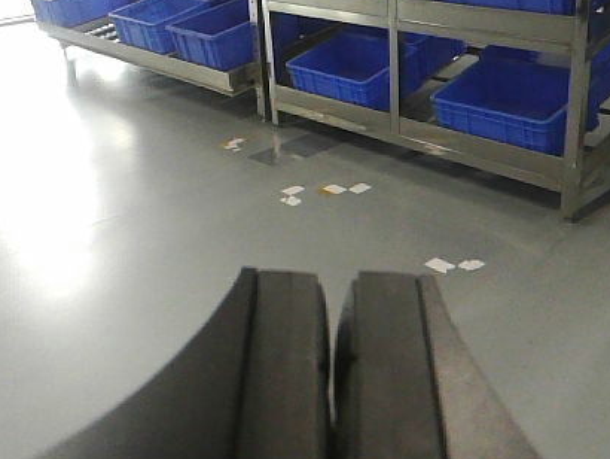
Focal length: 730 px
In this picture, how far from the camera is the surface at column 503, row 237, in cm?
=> 196.6
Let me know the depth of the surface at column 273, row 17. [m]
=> 2.701
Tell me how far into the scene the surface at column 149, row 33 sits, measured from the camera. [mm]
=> 3146
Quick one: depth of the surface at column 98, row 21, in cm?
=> 381.4
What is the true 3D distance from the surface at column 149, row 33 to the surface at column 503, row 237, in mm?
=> 1901
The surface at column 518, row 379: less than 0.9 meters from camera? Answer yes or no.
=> No.
